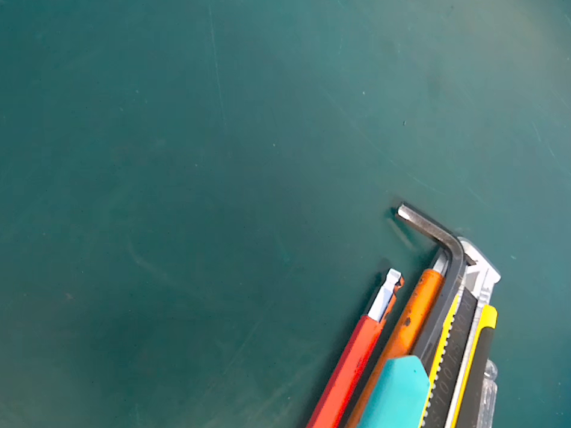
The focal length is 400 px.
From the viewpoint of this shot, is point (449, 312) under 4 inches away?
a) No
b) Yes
a
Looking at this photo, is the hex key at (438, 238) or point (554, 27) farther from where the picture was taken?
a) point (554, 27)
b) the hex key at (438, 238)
a
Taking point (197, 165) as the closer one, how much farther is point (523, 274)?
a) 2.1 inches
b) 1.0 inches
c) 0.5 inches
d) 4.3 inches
a
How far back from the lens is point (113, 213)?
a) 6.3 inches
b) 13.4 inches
a
